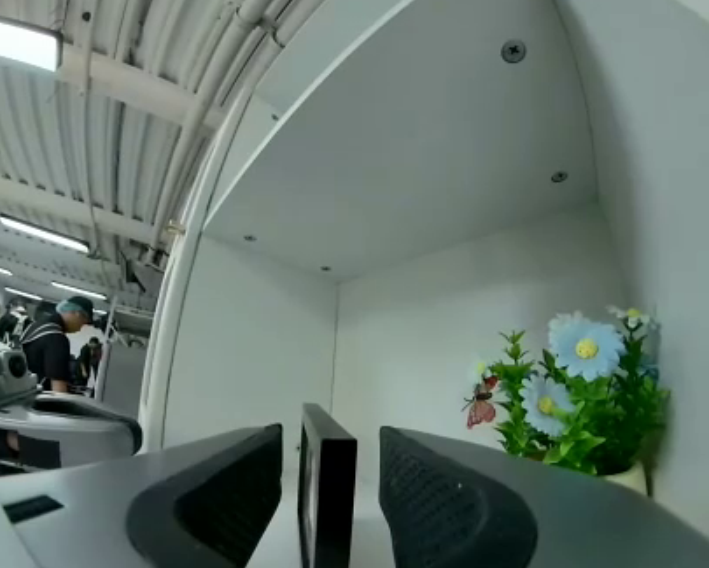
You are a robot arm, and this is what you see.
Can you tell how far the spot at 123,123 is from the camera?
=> Approx. 136.3 centimeters
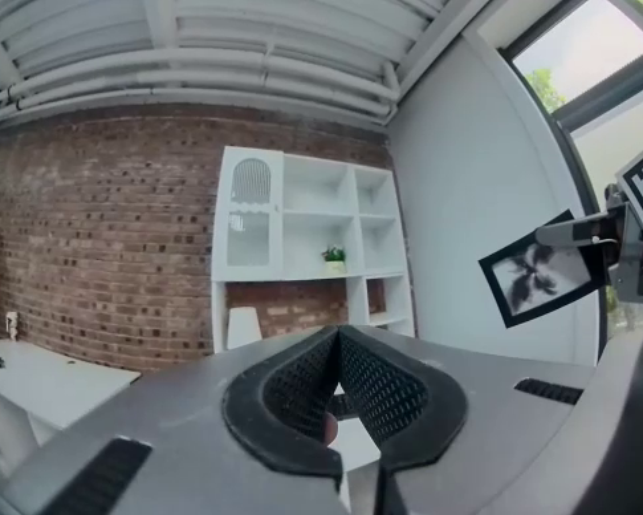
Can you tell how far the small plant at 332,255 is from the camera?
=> Approx. 112.1 centimeters
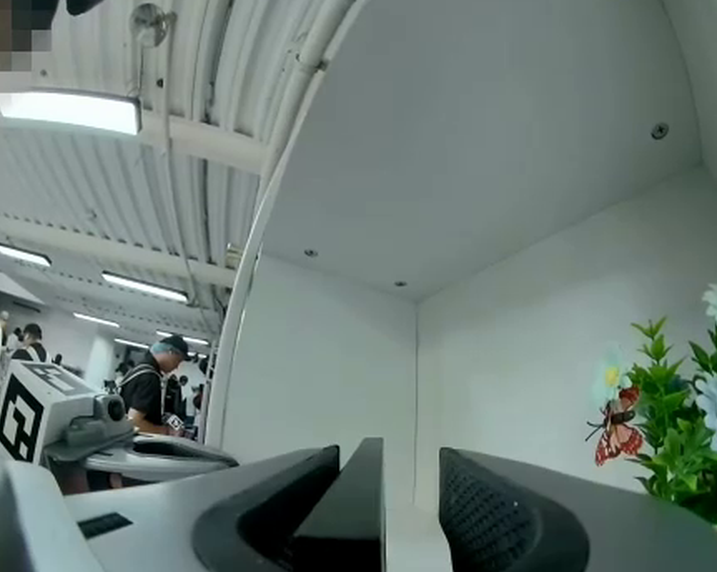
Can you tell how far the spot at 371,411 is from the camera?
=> Approx. 28.6 centimeters
